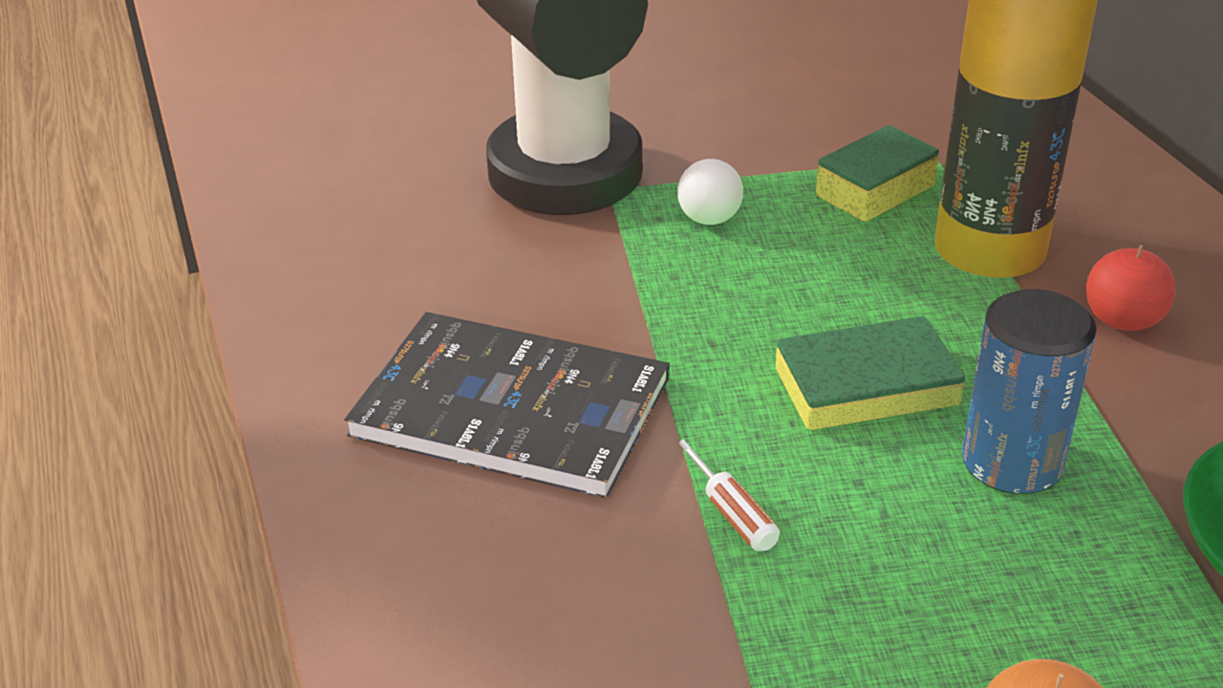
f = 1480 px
<question>So is the ball at (710, 191) further from the camera than 7.5 feet, would you say? Answer yes or no.</question>
<answer>No.</answer>
<question>is pixel (1151, 410) nearer to camera compared to the sponge at (876, 172)
Answer yes or no.</question>
<answer>Yes.</answer>
<question>closest to cam between pixel (892, 150) and the screwdriver at (738, 506)?</question>
<answer>The screwdriver at (738, 506).</answer>
<question>When you look at this photo, can you tell me which of the two, the book at (511, 403) or pixel (506, 161), is positioned farther away from the camera that took it?</question>
<answer>Pixel (506, 161).</answer>
<question>Depth to pixel (410, 341), please.</question>
<answer>3.5 feet.</answer>
<question>What's the z-distance of pixel (827, 92) from the camera?</question>
<answer>4.6 feet.</answer>
<question>How far away from the viewer does pixel (182, 599) sit?</question>
<answer>6.2 feet.</answer>
